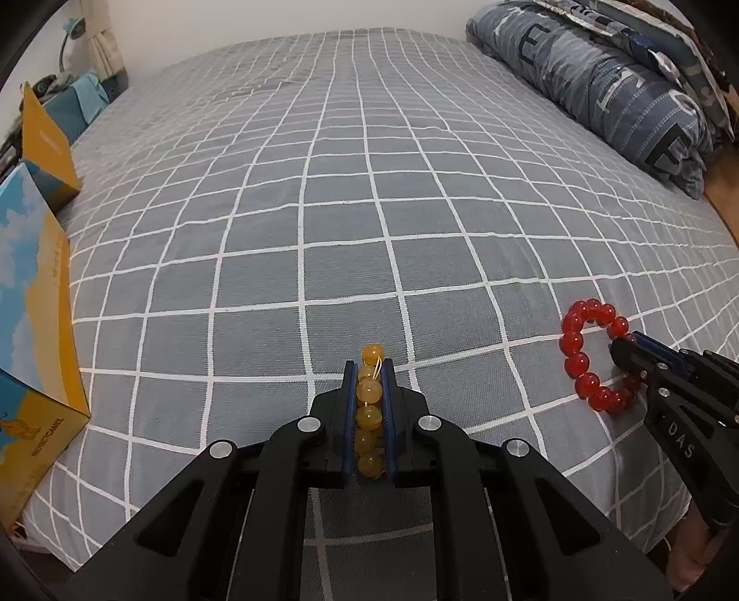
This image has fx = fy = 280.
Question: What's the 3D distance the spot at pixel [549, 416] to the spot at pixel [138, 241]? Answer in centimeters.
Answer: 28.7 cm

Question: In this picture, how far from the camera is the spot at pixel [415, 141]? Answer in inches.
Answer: 9.5 in

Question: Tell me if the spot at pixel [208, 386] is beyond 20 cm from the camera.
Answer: no

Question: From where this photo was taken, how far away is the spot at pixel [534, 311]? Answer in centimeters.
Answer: 14.0 cm

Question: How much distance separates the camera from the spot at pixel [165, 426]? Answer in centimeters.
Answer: 10.0 cm

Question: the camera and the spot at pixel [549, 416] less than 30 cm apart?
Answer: yes

